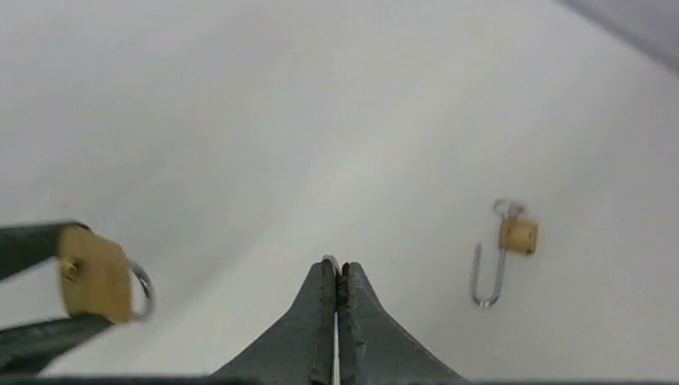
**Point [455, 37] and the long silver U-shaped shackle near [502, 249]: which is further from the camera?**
Point [455, 37], I'd say.

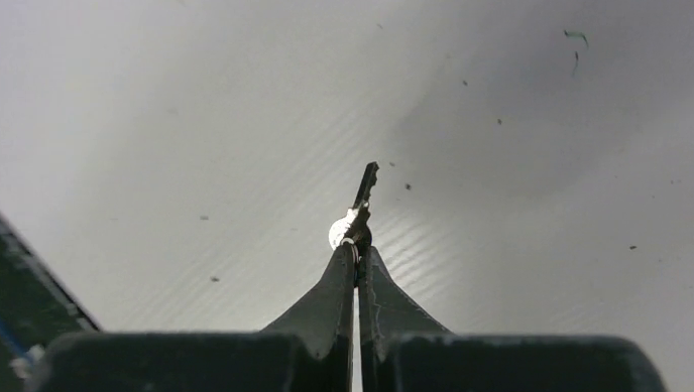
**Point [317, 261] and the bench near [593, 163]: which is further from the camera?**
Point [317, 261], I'd say.

